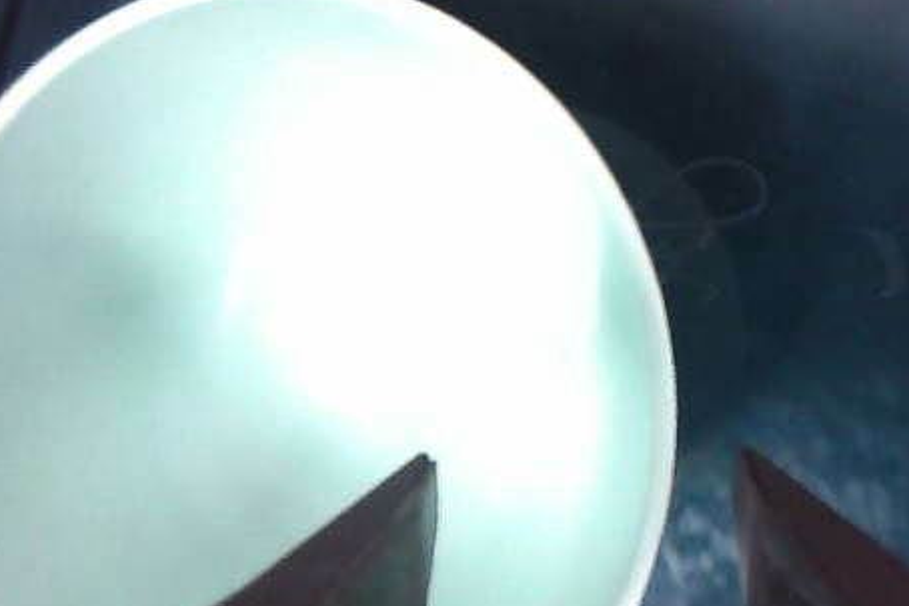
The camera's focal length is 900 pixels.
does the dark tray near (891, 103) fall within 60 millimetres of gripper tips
no
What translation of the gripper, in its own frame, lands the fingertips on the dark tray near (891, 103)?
right 54 millimetres, then up 41 millimetres, then forward 56 millimetres
